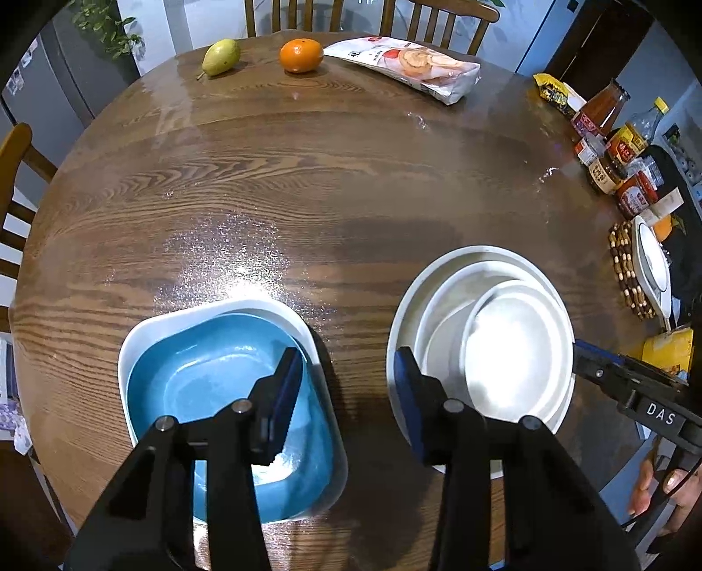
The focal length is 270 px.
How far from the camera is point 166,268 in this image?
183mm

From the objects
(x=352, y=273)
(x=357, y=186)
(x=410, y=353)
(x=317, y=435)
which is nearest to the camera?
(x=410, y=353)

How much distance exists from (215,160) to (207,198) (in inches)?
1.94

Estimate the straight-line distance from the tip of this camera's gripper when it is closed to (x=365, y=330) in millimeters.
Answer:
58

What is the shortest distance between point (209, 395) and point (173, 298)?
0.271 ft

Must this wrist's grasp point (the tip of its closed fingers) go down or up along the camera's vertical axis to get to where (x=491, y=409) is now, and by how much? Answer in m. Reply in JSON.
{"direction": "down", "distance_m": 0.028}

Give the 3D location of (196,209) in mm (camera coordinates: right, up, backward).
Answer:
(-139, 69, -203)

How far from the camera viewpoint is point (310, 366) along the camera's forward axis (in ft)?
0.489

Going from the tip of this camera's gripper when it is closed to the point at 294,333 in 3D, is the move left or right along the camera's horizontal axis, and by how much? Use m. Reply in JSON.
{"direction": "left", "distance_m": 0.034}

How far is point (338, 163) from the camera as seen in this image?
0.763 ft

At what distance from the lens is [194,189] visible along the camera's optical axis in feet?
0.684

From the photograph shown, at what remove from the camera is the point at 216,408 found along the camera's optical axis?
148 mm

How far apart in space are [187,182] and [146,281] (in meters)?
0.103

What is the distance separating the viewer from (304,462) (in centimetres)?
13.3

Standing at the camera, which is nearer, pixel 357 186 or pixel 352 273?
pixel 352 273

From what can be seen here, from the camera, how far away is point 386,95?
283mm

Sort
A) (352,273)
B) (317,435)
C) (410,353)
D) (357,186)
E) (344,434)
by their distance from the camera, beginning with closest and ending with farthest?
(410,353) → (317,435) → (344,434) → (352,273) → (357,186)

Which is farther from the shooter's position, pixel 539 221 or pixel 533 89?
pixel 533 89

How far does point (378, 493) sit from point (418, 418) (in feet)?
0.419

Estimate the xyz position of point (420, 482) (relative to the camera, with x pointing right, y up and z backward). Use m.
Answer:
(0.050, -0.143, -0.155)

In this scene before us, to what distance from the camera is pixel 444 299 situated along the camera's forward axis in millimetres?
132

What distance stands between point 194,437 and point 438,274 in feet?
0.439

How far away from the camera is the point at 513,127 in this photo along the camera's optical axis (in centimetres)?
30.6

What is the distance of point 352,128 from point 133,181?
0.251 m

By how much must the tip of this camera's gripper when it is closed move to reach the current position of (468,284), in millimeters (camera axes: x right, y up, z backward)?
(63, 36, -5)

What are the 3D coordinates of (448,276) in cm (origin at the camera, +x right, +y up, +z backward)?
(5.2, 0.6, -13.9)

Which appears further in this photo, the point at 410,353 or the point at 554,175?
the point at 554,175
